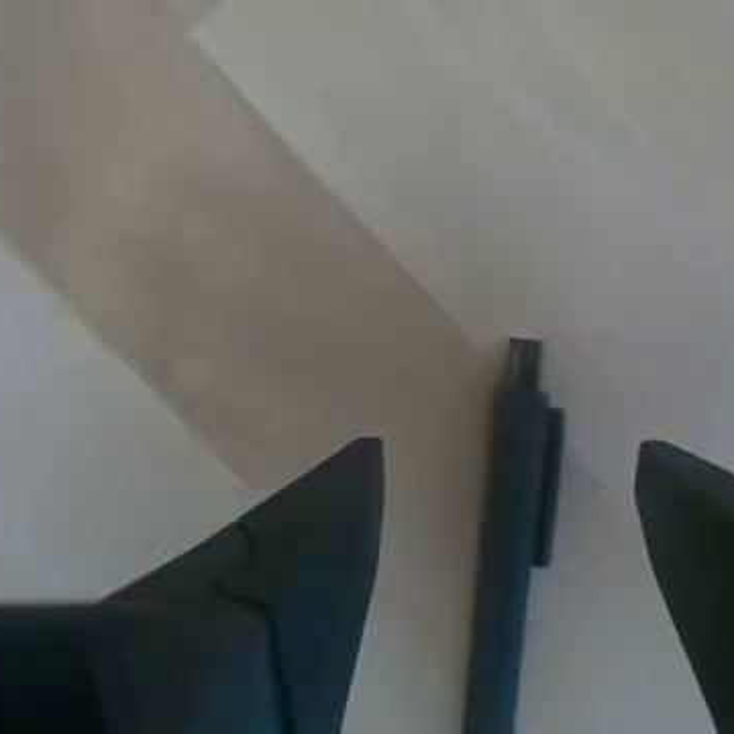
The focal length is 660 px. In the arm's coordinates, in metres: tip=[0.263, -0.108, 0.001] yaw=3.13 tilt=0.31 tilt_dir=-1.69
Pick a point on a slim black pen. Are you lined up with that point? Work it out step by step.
Slim black pen: pixel (510, 551)
Going straight down, the gripper lands at: (515, 464)
Error right in the image ≈ -0.001 m
Error up in the image ≈ -0.016 m
Image right, in the arm's axes = (cos(yaw), sin(yaw)) = (cos(3.13), sin(3.13)) = (-1.000, 0.012)
Image up, in the arm's axes = (-sin(yaw), cos(yaw)) = (-0.012, -1.000)
Move = error right · image right + error up · image up = -0.001 · (-1.000, 0.012) + (-0.016) · (-0.012, -1.000) = (0.001, 0.016) m
Goal = tip + move = (0.263, -0.108) + (0.001, 0.016) = (0.264, -0.092) m
Length of the move = √(0.001² + 0.016²) = 0.016 m
Lined up (within 0.02 m)? 0.016 < 0.02, so yes
